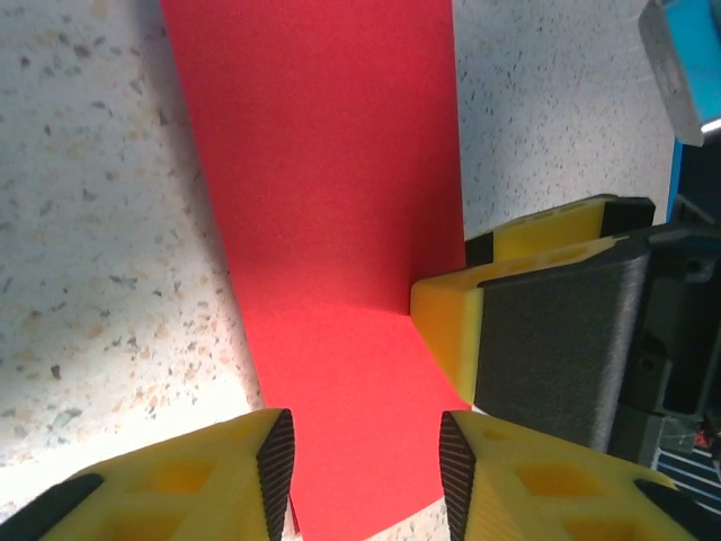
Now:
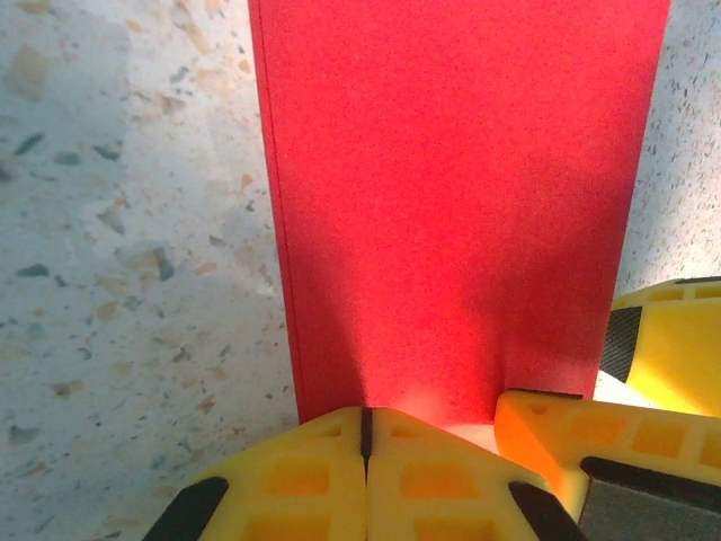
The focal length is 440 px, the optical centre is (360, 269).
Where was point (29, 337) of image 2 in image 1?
[95, 140]
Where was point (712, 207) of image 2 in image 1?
[561, 168]
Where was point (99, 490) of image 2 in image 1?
[126, 246]
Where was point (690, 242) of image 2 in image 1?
[547, 192]
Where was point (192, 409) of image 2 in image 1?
[177, 210]
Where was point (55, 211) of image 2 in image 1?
[109, 76]
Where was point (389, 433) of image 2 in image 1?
on the gripper
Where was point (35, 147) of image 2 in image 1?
[102, 42]
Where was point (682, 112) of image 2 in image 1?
[509, 88]
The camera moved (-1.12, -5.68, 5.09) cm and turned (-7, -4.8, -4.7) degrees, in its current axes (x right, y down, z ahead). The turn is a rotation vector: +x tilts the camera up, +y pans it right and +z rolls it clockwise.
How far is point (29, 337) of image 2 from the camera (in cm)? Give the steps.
In image 1: (95, 140)
Lens distortion: small
Without the rotation = (95, 140) rotated by (7, 4.8, 4.7) degrees = (145, 66)
Disparity in y = 66 - 337 = -271 px
Pixels from centre = 66 - 269 = -203 px
Depth = (focal length × move down - pixels from centre × move ahead) / disparity = (440 × (-5.68) - (-203) × 5.09) / (-271) = (-2499.2 - (-1033.27)) / (-271) = -1465.93 / (-271) = 5.4 cm
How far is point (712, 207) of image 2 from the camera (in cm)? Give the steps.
In image 1: (561, 168)
Lens distortion: small
Without the rotation = (561, 168) rotated by (7, 4.8, 4.7) degrees = (626, 124)
Disparity in x = 626 - 712 = -86 px
Pixels from centre = 626 - 360 = 266 px
Depth = (focal length × move right - pixels from centre × move ahead) / disparity = (440 × (-1.12) - 266 × 5.09) / (-86) = (-492.8 - 1353.94) / (-86) = -1846.74 / (-86) = 21.5 cm
